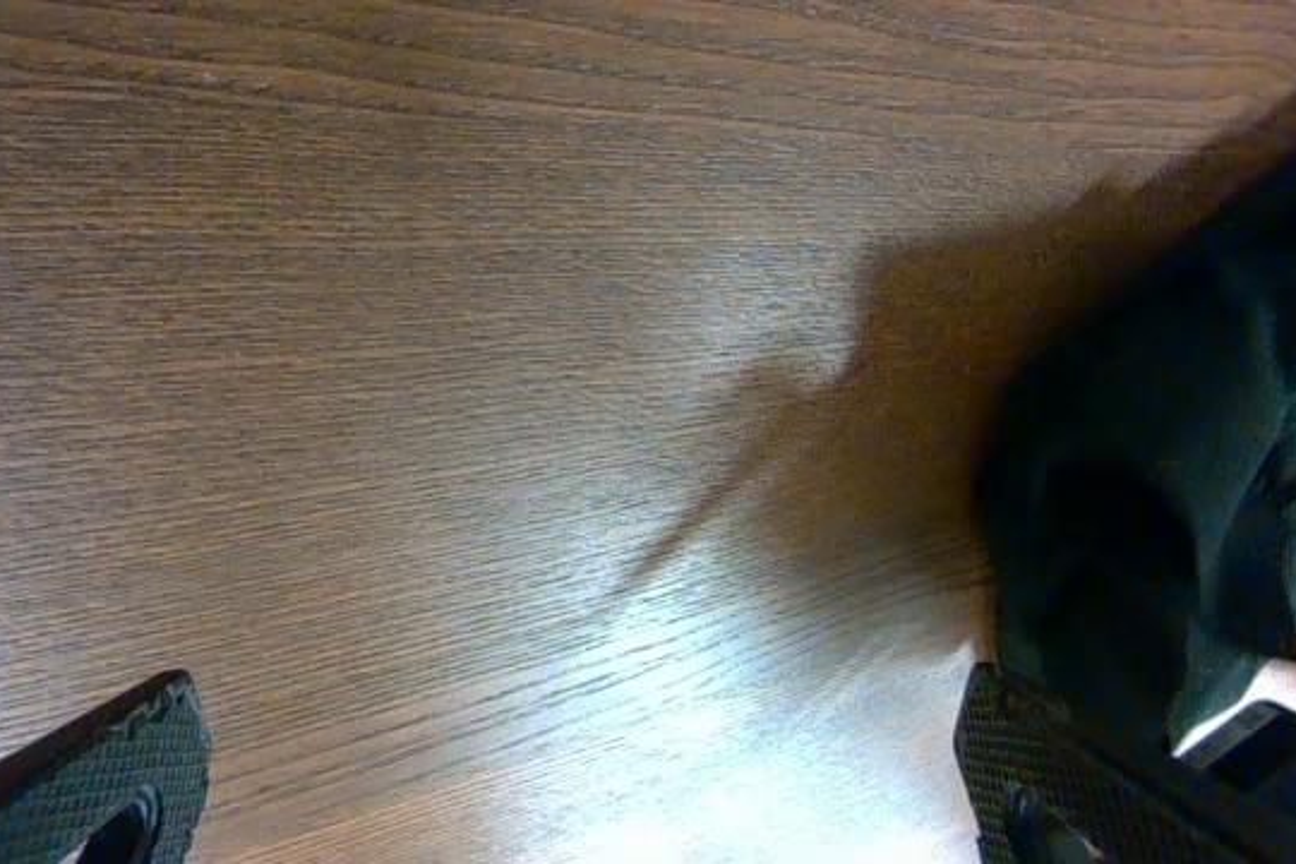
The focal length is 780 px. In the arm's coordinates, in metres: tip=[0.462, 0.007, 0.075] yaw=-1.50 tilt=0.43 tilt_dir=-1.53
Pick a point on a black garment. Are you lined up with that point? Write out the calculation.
Black garment: at (1170, 471)
Where the gripper would land: (414, 427)
Offset right in the picture ≈ 0.211 m
Offset up in the picture ≈ -0.038 m
Picture right, in the arm's axes = (cos(yaw), sin(yaw)) = (cos(-1.50), sin(-1.50)) = (0.071, -0.997)
Picture up, in the arm's axes = (-sin(yaw), cos(yaw)) = (0.997, 0.071)
Move = offset right × picture right + offset up × picture up = 0.211 × (0.071, -0.997) + (-0.038) × (0.997, 0.071) = (-0.023, -0.213) m
Target = tip + move = (0.462, 0.007) + (-0.023, -0.213) = (0.439, -0.206) m
Length of the move = √((-0.023)² + (-0.213)²) = 0.214 m
Lined up (within 0.02 m)? 0.214 ≥ 0.02, so no
